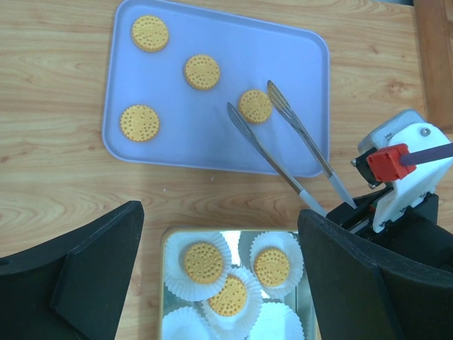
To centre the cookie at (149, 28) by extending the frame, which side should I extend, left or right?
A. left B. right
A

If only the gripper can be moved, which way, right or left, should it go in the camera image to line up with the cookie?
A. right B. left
B

